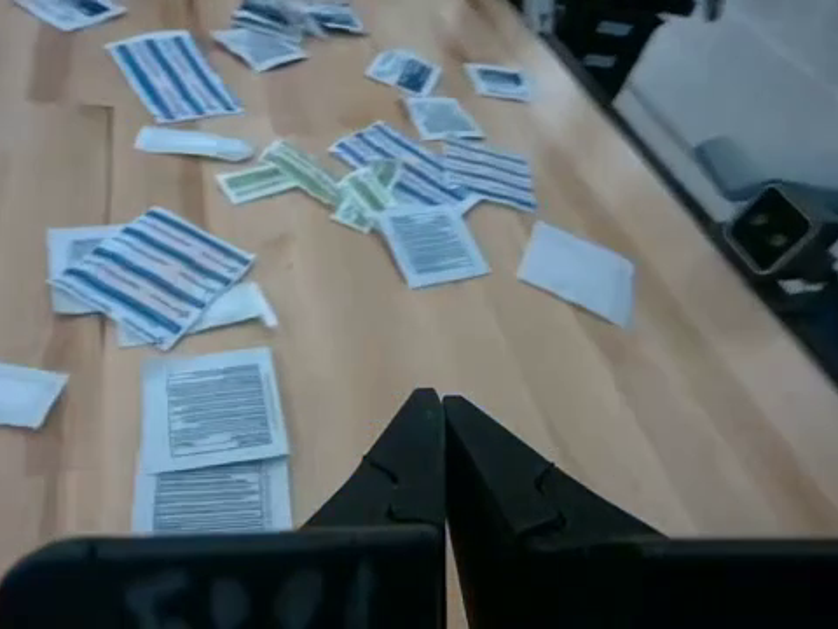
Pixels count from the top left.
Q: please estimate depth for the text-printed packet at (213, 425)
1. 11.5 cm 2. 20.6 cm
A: 2.
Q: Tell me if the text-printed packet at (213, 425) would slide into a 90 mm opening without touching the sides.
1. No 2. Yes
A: 2.
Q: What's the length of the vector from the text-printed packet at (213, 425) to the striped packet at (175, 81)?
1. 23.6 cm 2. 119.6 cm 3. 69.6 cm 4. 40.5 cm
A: 1.
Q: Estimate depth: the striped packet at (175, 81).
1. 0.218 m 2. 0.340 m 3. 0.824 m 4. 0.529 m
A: 2.
